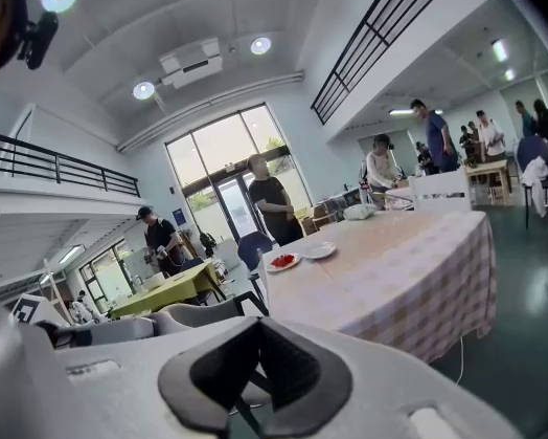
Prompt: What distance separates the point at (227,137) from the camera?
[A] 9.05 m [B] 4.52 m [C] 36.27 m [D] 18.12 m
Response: B

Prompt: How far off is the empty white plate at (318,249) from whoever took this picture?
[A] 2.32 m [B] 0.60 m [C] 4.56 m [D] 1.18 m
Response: B

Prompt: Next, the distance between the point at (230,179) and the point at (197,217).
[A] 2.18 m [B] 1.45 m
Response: B

